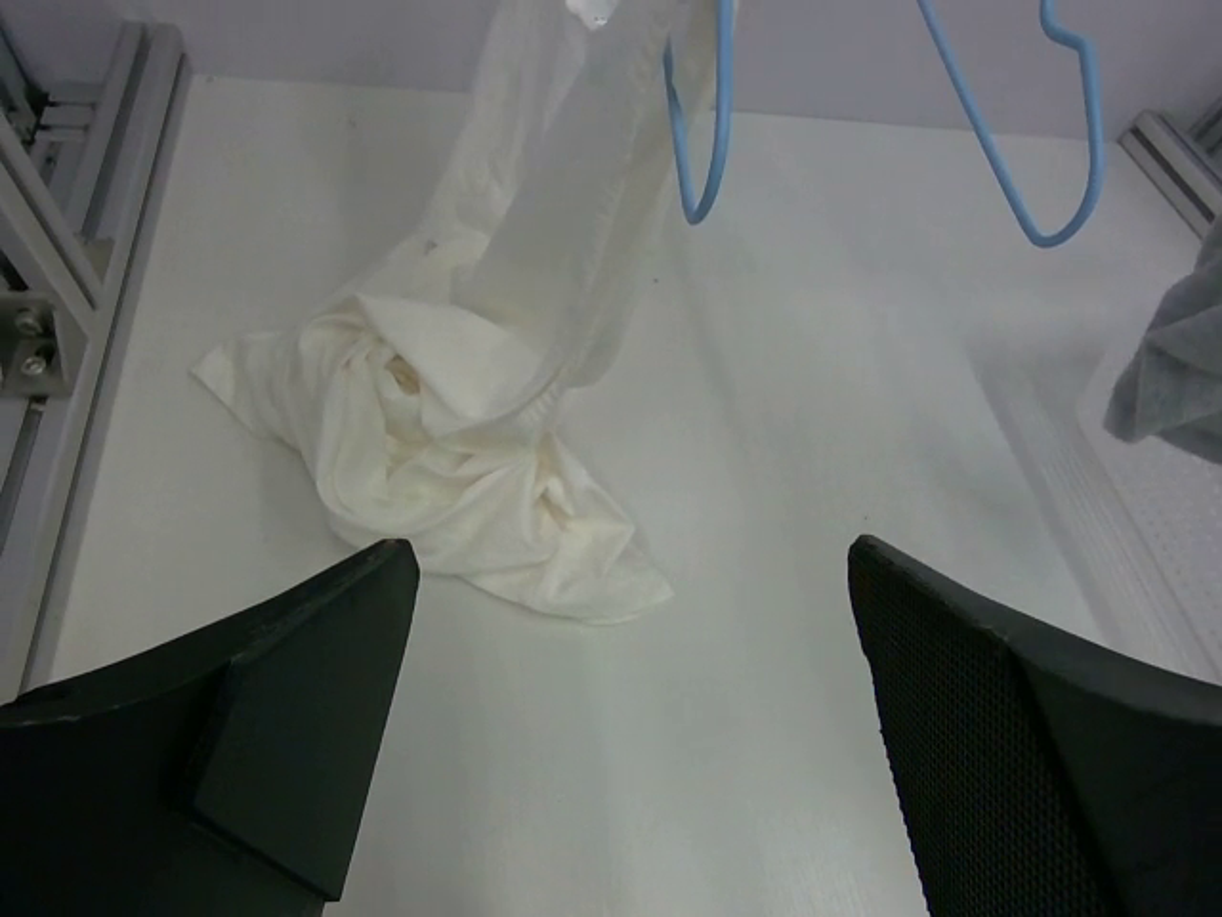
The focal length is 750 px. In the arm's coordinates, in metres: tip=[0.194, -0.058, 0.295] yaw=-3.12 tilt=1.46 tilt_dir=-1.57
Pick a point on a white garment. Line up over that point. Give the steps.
White garment: pixel (417, 392)
Spot straight below the gripper: (524, 798)
Offset right in the picture ≈ -0.079 m
Offset up in the picture ≈ 0.183 m
Picture right, in the arm's axes = (cos(yaw), sin(yaw)) = (cos(-3.12), sin(-3.12)) = (-1.000, -0.022)
Picture up, in the arm's axes = (-sin(yaw), cos(yaw)) = (0.022, -1.000)
Move = offset right · picture right + offset up · picture up = -0.079 · (-1.000, -0.022) + 0.183 · (0.022, -1.000) = (0.083, -0.181) m
Goal = tip + move = (0.194, -0.058) + (0.083, -0.181) = (0.277, -0.239) m
Length of the move = √(0.083² + (-0.181)²) = 0.199 m
Already lined up (within 0.02 m)? 0.199 ≥ 0.02, so no
